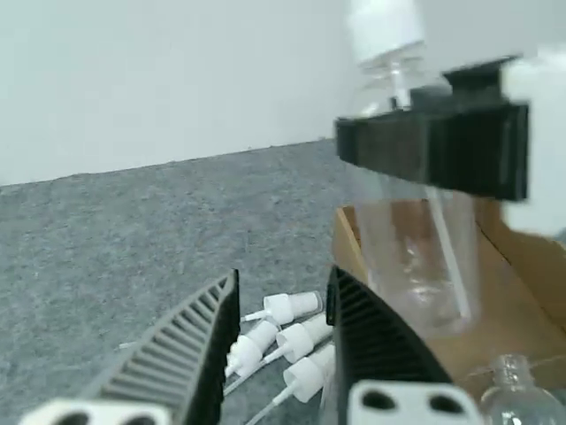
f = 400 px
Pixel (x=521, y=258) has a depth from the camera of 13.2 in.
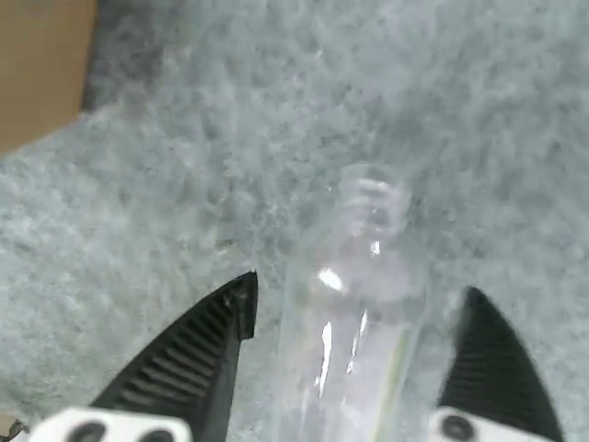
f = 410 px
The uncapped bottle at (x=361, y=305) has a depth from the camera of 5.6 in.
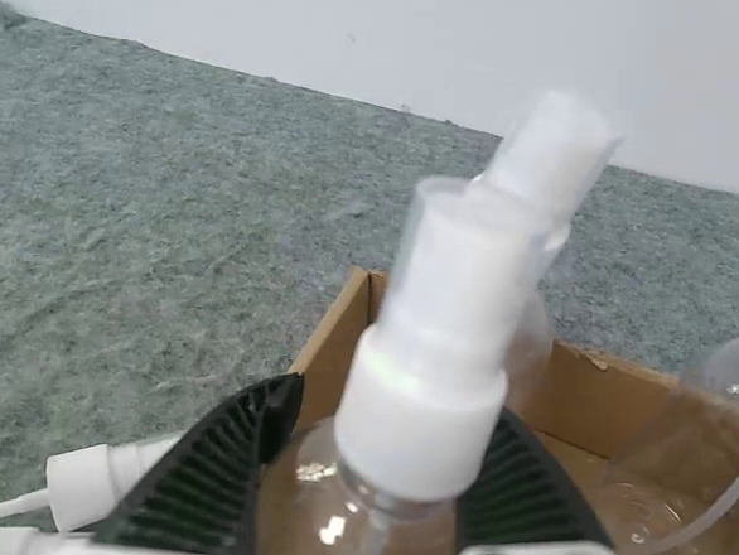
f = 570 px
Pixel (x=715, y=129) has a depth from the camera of 17.5 in.
